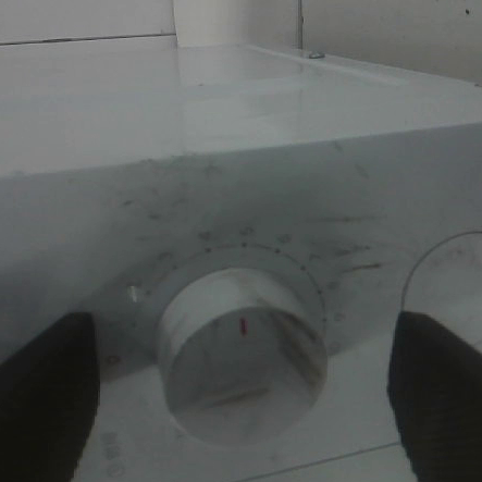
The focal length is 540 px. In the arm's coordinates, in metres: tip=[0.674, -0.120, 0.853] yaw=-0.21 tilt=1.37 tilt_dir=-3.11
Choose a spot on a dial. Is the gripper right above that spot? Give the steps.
Dial: at (242, 356)
Spot straight below the gripper: (240, 354)
Gap right in the picture ≈ 0.003 m
Gap up in the picture ≈ 0.004 m
Picture right, in the arm's axes = (cos(yaw), sin(yaw)) = (cos(-0.21), sin(-0.21)) = (0.978, -0.208)
Picture up, in the arm's axes = (-sin(yaw), cos(yaw)) = (0.208, 0.978)
Move = gap right × picture right + gap up × picture up = 0.003 × (0.978, -0.208) + 0.004 × (0.208, 0.978) = (0.004, 0.003) m
Target = tip + move = (0.674, -0.120) + (0.004, 0.003) = (0.678, -0.117) m
Length of the move = √(0.004² + 0.003²) = 0.005 m
Lined up (within 0.02 m)? 0.005 < 0.02, so yes
